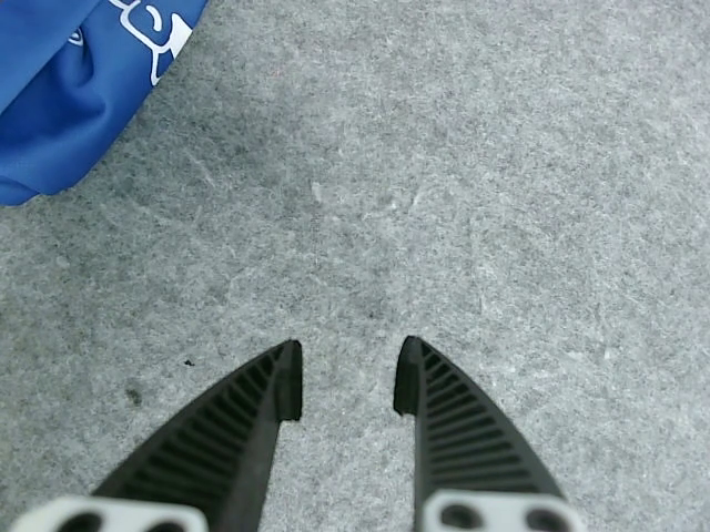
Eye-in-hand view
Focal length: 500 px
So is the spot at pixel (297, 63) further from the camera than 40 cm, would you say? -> No
